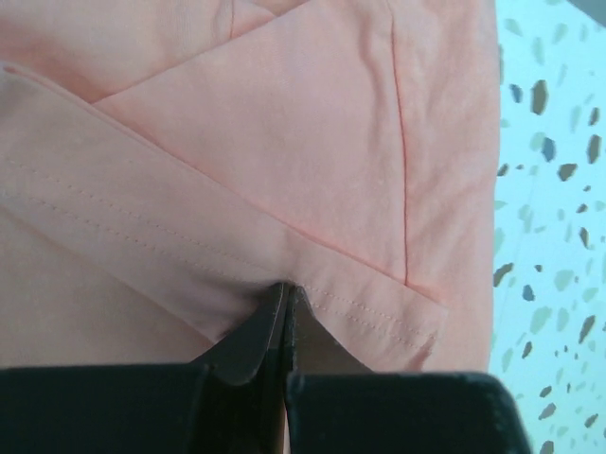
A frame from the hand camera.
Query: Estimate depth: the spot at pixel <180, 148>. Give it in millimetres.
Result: around 123 millimetres
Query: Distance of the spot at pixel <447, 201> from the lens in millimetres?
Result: around 179 millimetres
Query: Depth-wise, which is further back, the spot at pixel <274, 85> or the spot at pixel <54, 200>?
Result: the spot at pixel <274, 85>
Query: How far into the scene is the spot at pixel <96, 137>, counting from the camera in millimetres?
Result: around 110 millimetres
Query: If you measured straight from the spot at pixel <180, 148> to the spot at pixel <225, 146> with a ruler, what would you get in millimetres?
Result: around 15 millimetres
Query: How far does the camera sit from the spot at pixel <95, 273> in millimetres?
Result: around 119 millimetres
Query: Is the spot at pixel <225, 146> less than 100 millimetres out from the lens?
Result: no
